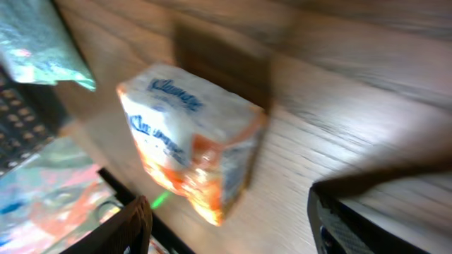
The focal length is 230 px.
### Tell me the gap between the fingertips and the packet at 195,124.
1.7 inches

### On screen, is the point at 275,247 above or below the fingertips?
below

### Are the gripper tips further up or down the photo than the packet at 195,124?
down

